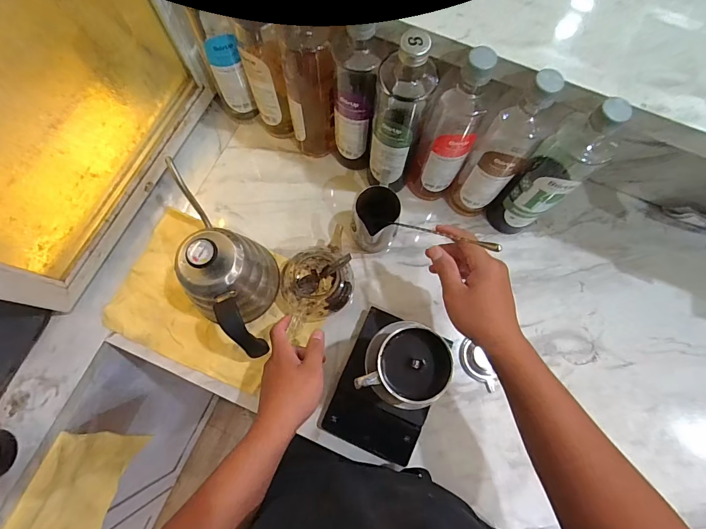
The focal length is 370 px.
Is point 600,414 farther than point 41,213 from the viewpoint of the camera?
Yes

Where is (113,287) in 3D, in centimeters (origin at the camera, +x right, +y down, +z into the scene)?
(-36.8, 3.5, 57.4)

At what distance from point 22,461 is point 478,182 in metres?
0.741

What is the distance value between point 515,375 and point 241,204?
18.82 inches

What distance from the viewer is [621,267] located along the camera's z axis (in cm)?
61.4

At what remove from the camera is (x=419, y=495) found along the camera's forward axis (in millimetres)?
366

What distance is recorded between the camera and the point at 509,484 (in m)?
0.524

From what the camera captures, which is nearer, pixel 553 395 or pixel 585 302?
pixel 553 395

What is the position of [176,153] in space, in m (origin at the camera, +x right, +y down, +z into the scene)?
(-0.295, -0.186, 0.627)

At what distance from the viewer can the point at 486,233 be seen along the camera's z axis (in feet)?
2.030

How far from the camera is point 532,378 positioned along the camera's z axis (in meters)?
0.361

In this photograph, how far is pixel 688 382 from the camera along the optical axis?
57.2 centimetres

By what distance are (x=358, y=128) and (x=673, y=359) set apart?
59.5 cm

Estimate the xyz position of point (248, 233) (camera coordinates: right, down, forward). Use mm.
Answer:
(-170, -50, 612)

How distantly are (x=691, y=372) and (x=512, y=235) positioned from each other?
1.103ft

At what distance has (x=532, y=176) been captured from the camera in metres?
0.492

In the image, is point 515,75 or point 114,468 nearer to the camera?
point 515,75

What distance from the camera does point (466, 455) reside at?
534 millimetres

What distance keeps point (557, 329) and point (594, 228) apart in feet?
0.610

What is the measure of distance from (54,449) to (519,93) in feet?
2.573

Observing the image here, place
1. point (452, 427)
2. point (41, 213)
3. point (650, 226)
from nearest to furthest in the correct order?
point (41, 213)
point (452, 427)
point (650, 226)

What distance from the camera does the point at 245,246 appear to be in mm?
498

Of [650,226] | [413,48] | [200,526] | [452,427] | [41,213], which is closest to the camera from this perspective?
[200,526]
